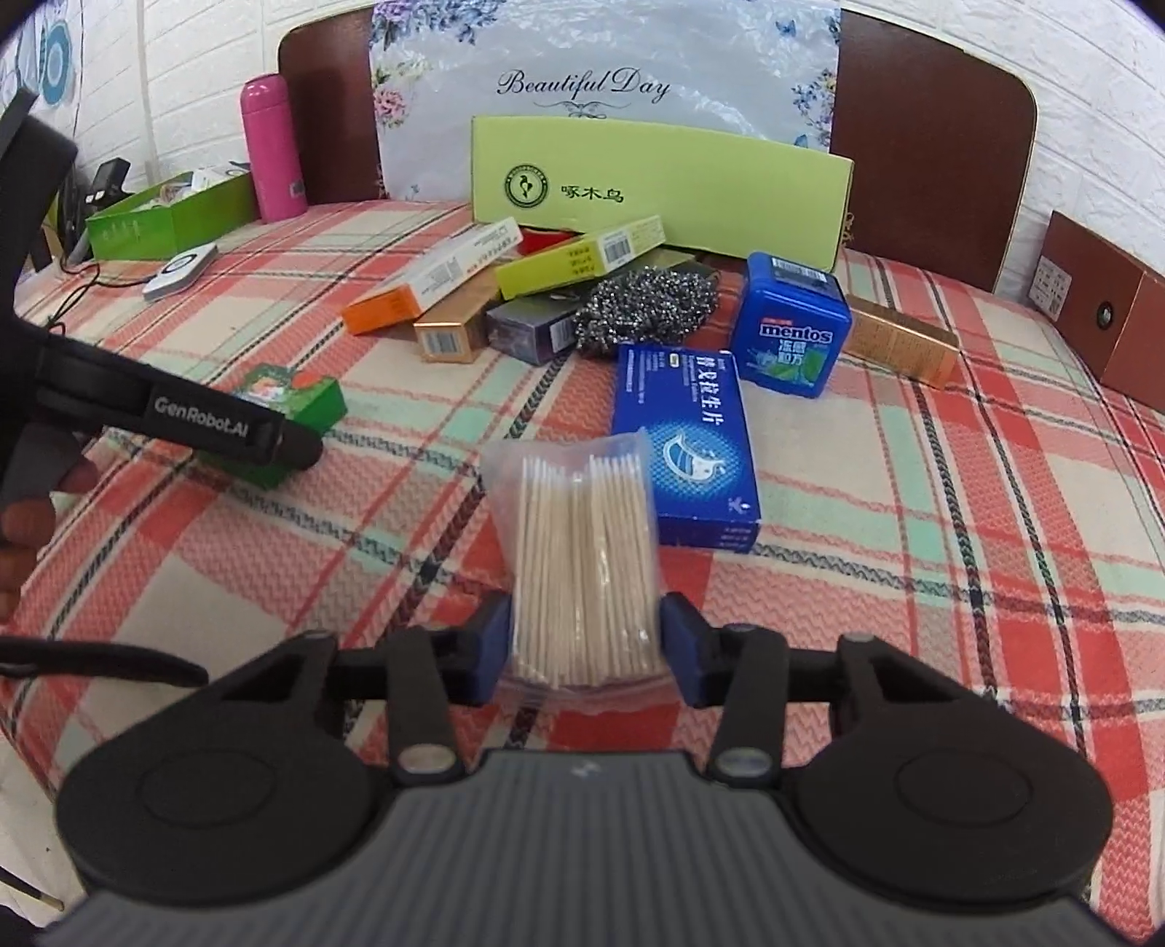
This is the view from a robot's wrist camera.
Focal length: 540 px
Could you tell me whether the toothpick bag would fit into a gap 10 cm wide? Yes.
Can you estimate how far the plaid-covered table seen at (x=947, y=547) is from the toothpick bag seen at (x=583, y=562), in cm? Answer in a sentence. The 3D distance between the toothpick bag and the plaid-covered table comes to 16.1 cm.
